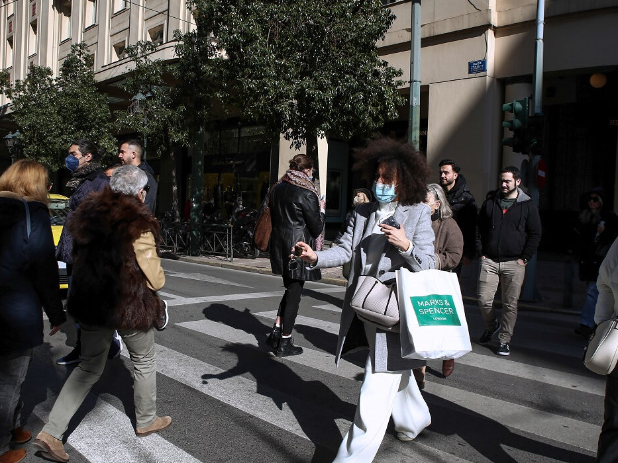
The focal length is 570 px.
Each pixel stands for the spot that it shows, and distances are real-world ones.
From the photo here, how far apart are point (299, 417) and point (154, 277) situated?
4.96 feet

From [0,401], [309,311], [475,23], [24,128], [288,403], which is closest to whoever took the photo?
[0,401]

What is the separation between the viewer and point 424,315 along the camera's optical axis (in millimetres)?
2782

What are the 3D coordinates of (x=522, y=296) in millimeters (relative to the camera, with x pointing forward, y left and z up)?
(9407, -3581, -1095)

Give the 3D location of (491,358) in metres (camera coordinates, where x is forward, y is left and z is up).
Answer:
(5.69, -1.85, -1.28)

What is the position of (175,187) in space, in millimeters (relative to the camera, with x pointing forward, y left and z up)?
(17577, 4111, 1355)

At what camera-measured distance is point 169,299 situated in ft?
28.1

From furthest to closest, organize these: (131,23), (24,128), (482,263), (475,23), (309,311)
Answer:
(131,23), (24,128), (475,23), (309,311), (482,263)

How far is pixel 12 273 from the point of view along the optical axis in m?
3.15

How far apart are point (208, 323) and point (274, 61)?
261 inches

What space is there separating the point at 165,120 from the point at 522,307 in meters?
10.7

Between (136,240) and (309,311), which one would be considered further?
(309,311)

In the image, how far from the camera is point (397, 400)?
3469mm

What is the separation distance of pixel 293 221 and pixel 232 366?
1.51m

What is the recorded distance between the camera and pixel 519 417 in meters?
4.11

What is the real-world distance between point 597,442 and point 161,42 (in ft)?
60.6

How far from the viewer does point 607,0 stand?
11913mm

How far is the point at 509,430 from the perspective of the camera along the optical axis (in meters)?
3.85

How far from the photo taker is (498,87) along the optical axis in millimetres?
14005

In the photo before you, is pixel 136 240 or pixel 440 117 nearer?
pixel 136 240

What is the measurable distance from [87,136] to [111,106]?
8877 mm

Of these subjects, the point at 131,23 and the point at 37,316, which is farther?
the point at 131,23

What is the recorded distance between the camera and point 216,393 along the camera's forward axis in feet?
14.6
